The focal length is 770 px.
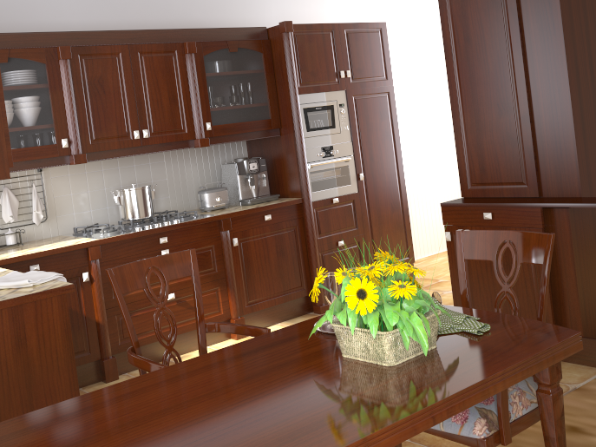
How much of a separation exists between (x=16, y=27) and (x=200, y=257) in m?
1.84

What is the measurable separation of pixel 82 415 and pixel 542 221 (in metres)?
2.65

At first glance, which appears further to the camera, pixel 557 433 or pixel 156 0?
pixel 156 0

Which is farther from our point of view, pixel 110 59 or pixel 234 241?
pixel 234 241

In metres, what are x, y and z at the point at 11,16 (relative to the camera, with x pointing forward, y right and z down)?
(4.64, -1.77, -1.28)

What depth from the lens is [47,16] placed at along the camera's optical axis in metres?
4.78

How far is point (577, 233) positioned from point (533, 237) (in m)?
1.69

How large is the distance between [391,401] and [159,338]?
3.93 feet

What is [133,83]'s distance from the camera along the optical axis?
184 inches

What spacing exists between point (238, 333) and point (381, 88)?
11.8 ft

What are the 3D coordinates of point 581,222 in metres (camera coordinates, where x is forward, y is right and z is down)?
(3.75, 1.38, -0.01)

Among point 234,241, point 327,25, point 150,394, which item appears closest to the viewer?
point 150,394

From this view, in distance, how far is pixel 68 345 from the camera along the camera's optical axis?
305cm

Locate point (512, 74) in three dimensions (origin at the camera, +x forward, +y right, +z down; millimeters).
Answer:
(3903, 1105, -768)

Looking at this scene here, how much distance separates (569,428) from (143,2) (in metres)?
3.78

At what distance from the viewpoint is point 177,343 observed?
4.81 m

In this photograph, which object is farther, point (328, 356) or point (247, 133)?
point (247, 133)

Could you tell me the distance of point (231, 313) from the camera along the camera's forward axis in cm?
501

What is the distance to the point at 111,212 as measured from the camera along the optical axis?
16.7ft

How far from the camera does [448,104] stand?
7180mm

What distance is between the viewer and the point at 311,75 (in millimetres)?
5393

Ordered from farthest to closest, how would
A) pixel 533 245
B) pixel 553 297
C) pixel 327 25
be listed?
1. pixel 327 25
2. pixel 553 297
3. pixel 533 245

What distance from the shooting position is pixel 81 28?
4925 millimetres
